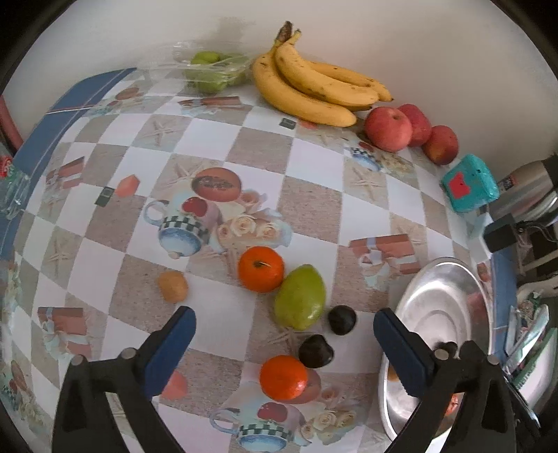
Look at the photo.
> How broad is the green mango seen at x=301, y=296, in cm?
3.6
> What's the depth of the steel bowl seen at x=442, y=305 in this frame, in cm?
21.2
